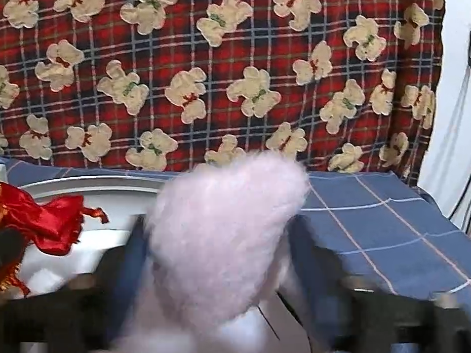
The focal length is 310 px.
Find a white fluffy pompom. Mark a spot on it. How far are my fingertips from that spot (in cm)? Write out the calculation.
Where the fingertips would meet: pixel (219, 226), depth ≈ 12.9 cm
White fluffy pompom: pixel (218, 223), depth ≈ 11.2 cm
Forward = object depth − fingertip depth = 11.2 − 12.9 = -1.7 cm
Right of the fingertips ≈ -0.1 cm
Down from the fingertips ≈ -0.6 cm
Distance = √(forward² + right² + down²) = √((-1.7)² + (-0.1)² + (-0.6)²) = 1.8 cm
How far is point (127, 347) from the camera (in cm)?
16.1
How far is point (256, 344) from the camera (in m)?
0.17
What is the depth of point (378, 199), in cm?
40.1
